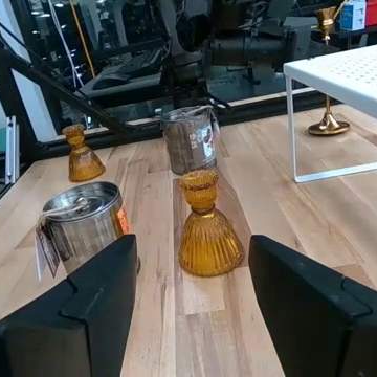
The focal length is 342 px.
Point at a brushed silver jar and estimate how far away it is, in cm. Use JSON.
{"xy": [82, 222], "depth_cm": 30.6}
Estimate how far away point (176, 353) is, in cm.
26.5
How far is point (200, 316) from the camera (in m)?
0.293
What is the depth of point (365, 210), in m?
0.380
